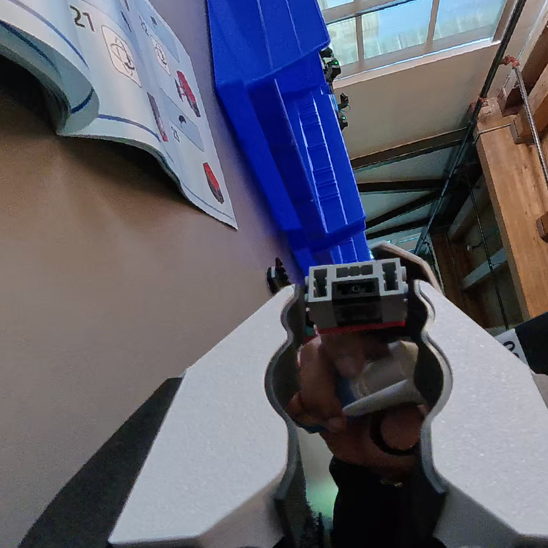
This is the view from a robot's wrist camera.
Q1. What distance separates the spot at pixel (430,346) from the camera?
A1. Approximately 0.095 metres.

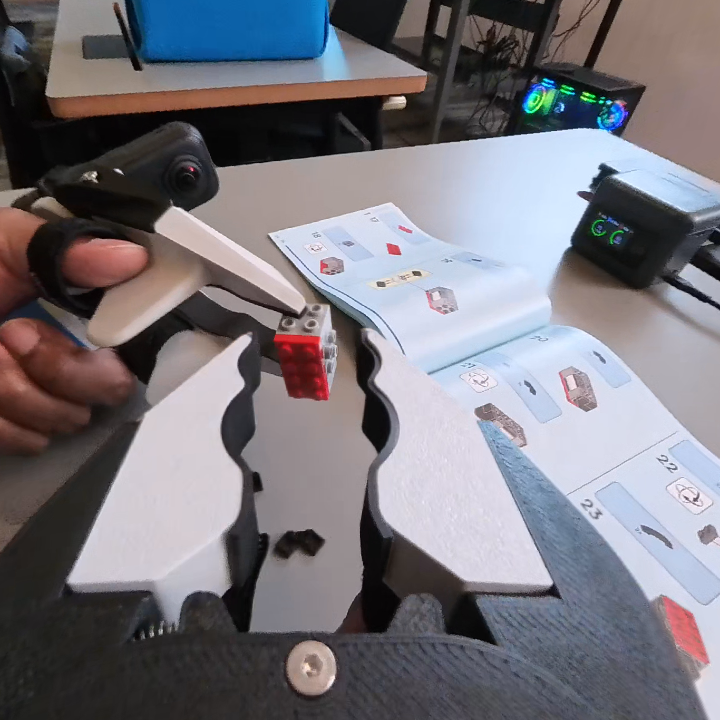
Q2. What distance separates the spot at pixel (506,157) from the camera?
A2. Approximately 0.528 metres.

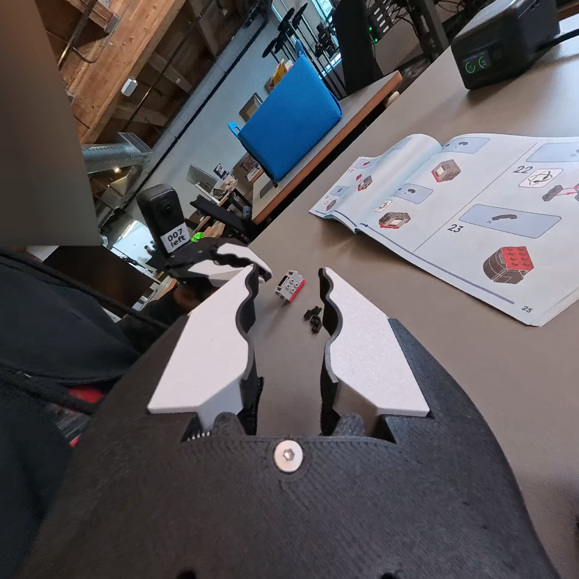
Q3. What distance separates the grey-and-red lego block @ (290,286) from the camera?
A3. Approximately 0.289 metres.

